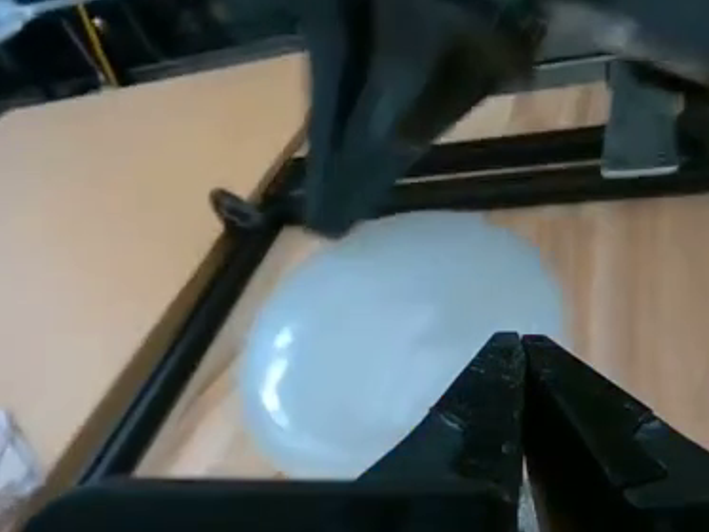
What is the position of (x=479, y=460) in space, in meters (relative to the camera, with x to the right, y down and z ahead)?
(0.013, 0.020, 0.061)

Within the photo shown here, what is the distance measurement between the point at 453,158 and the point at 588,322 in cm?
20.5

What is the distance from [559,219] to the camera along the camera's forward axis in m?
0.425

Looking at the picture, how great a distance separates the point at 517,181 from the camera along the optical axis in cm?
45.4

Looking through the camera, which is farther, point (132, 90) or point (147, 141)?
point (132, 90)

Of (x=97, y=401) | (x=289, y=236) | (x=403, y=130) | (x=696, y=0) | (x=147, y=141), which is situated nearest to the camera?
(x=696, y=0)

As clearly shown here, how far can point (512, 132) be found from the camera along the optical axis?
1.746 feet

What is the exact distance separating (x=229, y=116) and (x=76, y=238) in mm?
240

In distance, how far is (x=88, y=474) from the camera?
0.394m

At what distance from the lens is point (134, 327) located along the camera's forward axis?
0.530 meters

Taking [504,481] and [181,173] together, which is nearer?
[504,481]

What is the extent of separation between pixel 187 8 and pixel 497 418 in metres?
3.303

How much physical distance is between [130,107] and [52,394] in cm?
60.4

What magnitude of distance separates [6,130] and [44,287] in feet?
1.980

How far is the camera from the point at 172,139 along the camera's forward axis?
2.701 feet

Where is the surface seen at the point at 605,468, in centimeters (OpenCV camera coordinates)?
(2.5, 2.0, 5.8)

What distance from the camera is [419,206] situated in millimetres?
485

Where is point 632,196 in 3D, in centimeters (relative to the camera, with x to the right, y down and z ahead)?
(19.6, -4.9, 41.0)

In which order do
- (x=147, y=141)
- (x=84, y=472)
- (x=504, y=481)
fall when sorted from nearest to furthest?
(x=504, y=481)
(x=84, y=472)
(x=147, y=141)

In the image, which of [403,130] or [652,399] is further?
[652,399]

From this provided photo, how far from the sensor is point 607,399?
0.073 m

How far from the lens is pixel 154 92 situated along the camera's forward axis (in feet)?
3.279

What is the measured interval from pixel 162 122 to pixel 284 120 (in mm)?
231
